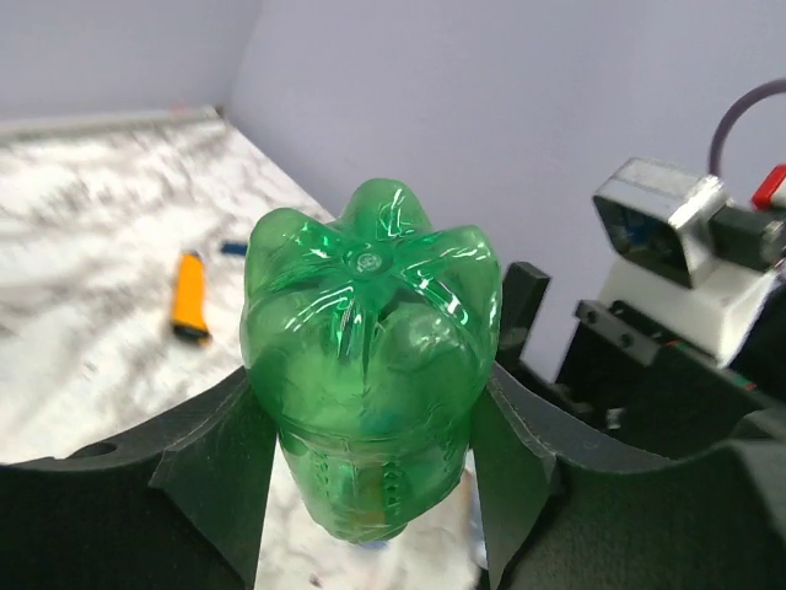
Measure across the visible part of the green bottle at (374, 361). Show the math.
Physical size ≈ 5.6 cm
Opposite edges: (242, 351), (488, 370)
Apparent size = √((488 - 242)² + (370 - 351)²) = 247 px
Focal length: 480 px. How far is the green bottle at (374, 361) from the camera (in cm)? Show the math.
Depth = focal length × physical size / apparent size = 480 × 5.6 / 247 = 10.9 cm
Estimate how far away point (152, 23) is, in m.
0.625
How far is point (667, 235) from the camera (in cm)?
17.1
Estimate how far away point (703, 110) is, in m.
0.566
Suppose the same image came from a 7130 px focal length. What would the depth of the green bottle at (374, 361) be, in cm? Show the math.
Depth = focal length × physical size / apparent size = 7130 × 5.6 / 247 = 161.7 cm
